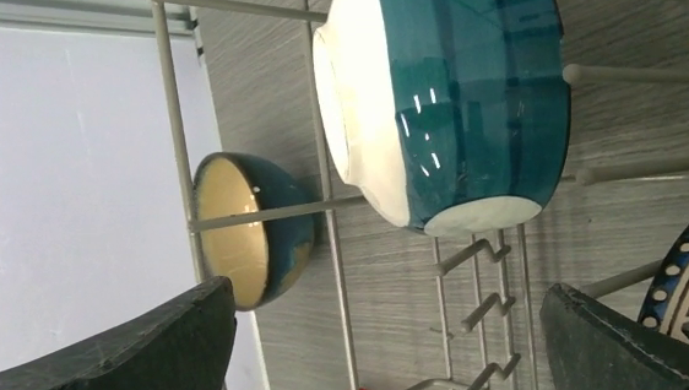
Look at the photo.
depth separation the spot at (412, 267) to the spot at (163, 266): 0.231 m
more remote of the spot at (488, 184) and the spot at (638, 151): the spot at (638, 151)
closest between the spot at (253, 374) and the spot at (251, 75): the spot at (251, 75)
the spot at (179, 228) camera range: 0.602 m
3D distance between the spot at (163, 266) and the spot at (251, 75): 0.237 m
